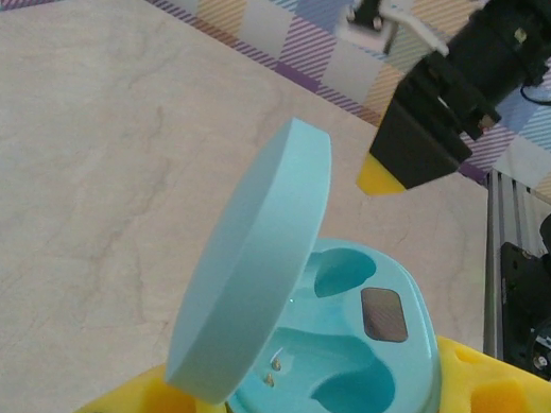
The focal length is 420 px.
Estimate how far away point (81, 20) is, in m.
0.587
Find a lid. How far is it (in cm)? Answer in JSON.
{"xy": [251, 272], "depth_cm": 5.4}
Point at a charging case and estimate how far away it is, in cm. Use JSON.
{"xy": [357, 378], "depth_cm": 7.4}
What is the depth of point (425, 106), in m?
0.256
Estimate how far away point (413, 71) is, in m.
0.255
